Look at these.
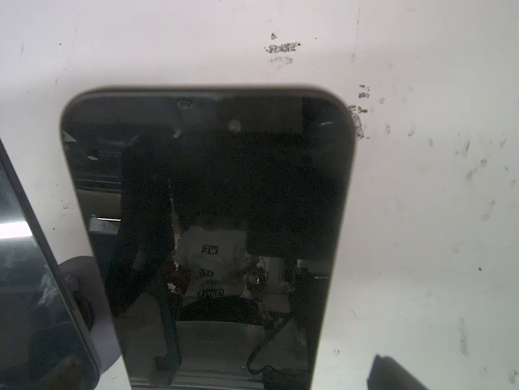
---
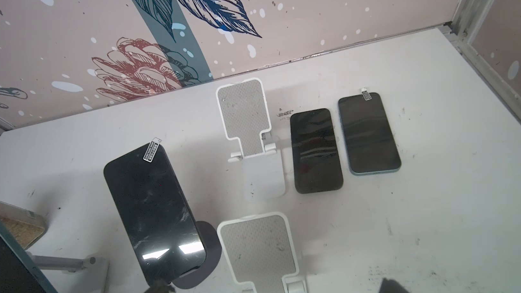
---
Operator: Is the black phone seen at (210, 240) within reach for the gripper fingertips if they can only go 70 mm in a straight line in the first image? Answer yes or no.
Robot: Yes.
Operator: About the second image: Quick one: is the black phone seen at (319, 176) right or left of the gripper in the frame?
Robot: right
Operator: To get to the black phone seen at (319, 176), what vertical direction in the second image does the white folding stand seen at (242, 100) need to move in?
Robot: down
